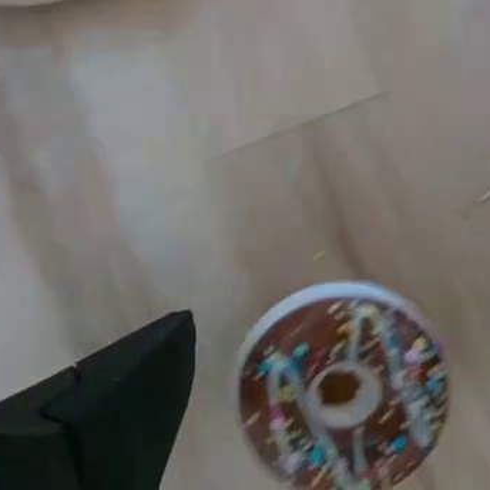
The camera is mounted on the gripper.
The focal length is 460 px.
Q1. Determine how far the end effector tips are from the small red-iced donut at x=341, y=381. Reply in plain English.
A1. The straight-line distance between the gripper tips and the small red-iced donut at x=341, y=381 is 15 mm.

